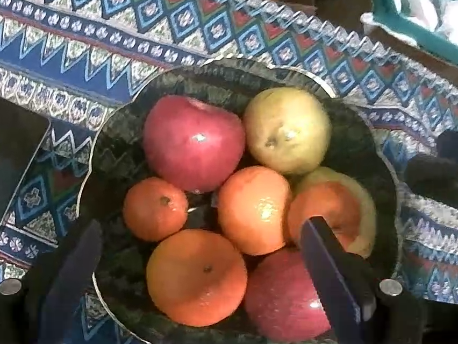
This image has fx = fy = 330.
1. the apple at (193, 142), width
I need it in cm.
About 6.8cm.
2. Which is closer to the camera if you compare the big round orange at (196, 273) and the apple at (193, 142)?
The big round orange.
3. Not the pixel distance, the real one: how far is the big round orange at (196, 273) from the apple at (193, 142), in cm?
About 8.3cm.
